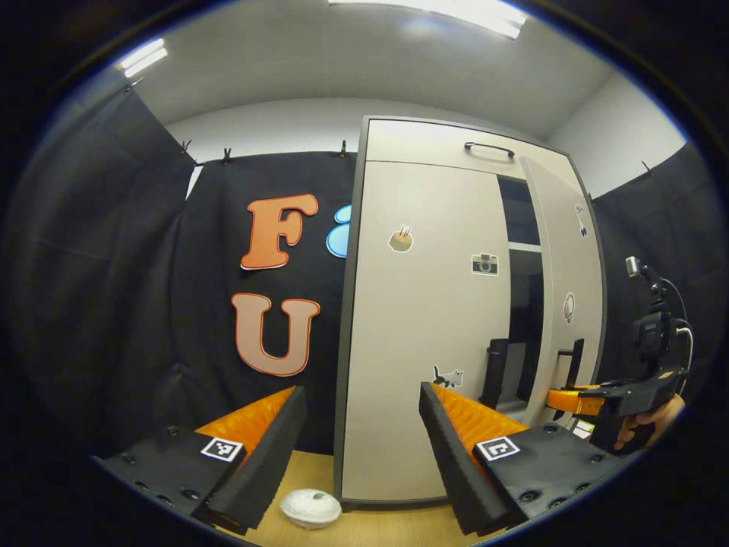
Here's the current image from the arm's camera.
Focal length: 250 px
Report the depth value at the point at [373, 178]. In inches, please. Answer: About 16.1 in from the camera.
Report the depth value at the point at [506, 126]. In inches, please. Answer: About 61.4 in from the camera.
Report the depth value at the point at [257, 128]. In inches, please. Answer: About 54.4 in from the camera.
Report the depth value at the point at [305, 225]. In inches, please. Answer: About 33.8 in from the camera.
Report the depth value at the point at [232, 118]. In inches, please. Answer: About 55.7 in from the camera.
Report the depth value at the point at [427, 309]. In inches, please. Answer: About 14.0 in from the camera.
